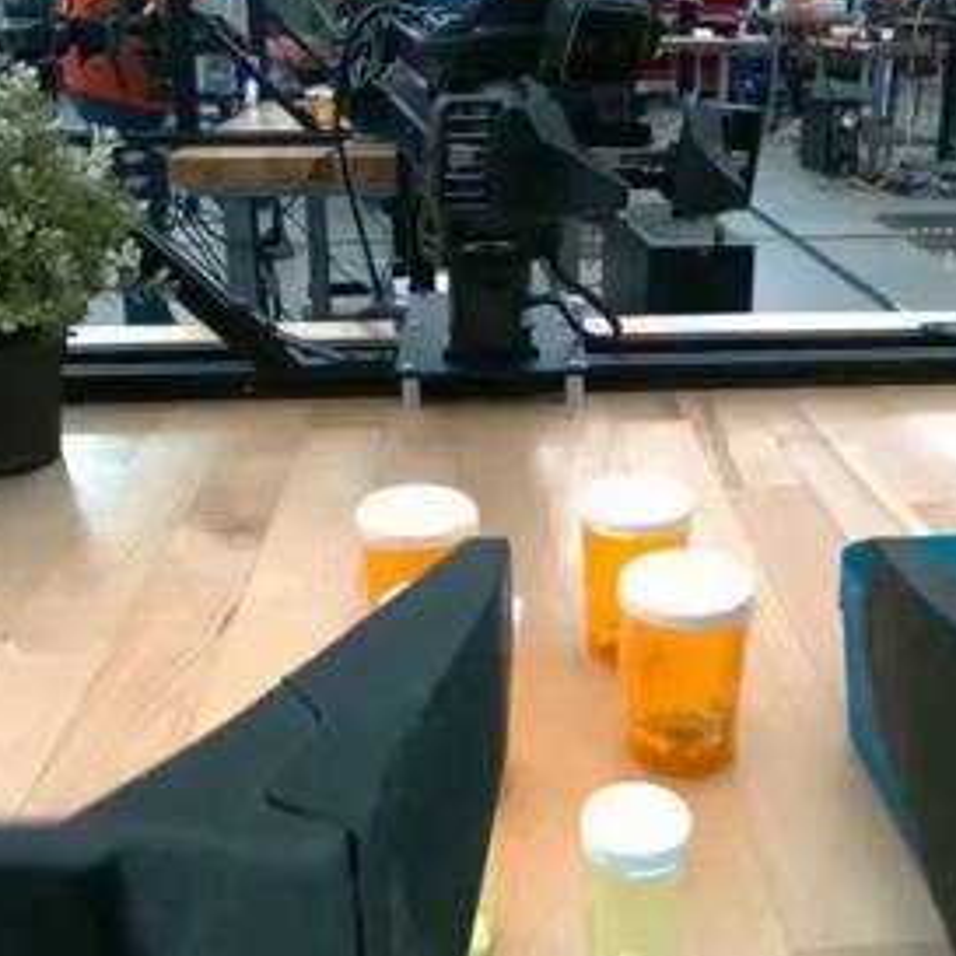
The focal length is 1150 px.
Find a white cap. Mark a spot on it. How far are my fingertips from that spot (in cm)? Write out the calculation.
Where the fingertips would meet: pixel (699, 606), depth ~ 10.9 cm
White cap: pixel (688, 586), depth ~ 37.8 cm
Forward = object depth - fingertip depth = 37.8 - 10.9 = 26.9 cm
Right of the fingertips ~ 2.2 cm
Down from the fingertips ~ 3.9 cm
Distance = sqrt(forward**2 + right**2 + down**2) = sqrt(26.9**2 + 2.2**2 + 3.9**2) = 27.3 cm
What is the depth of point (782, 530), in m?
0.58
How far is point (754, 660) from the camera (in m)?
0.46
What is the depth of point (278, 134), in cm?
202.3
